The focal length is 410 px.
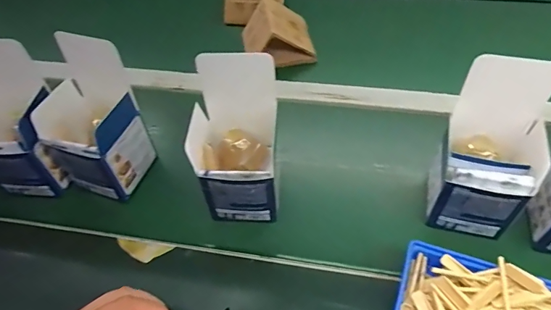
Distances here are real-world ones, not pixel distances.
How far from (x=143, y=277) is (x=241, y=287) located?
0.113 metres

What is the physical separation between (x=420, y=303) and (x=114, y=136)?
36.6cm

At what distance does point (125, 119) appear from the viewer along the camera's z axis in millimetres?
471

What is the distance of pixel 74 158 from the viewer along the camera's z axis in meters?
0.450

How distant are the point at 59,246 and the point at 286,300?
268 mm

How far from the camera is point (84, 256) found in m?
0.476

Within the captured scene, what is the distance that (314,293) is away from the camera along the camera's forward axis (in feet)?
1.459

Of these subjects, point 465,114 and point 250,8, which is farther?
point 250,8

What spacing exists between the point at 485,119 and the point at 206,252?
33.3cm

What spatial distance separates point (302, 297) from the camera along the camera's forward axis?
0.444 metres

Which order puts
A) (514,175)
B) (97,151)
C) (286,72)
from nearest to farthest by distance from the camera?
1. (514,175)
2. (97,151)
3. (286,72)

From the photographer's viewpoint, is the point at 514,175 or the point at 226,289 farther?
the point at 226,289

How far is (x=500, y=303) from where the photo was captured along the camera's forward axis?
1.230 feet

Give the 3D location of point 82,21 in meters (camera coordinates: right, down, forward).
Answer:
(-0.435, -0.301, 0.916)

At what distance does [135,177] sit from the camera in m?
0.516

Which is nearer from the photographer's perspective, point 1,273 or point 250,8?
point 1,273

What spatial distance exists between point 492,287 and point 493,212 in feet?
0.264

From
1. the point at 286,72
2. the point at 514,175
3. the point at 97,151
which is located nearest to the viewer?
the point at 514,175

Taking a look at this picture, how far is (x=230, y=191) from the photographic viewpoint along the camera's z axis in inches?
17.25

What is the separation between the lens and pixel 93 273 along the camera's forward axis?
0.476m

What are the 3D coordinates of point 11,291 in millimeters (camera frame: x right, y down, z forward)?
(-297, 154, 458)

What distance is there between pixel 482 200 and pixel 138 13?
773mm

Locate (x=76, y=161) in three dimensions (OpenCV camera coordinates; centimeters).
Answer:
(-22.4, 0.8, 45.7)
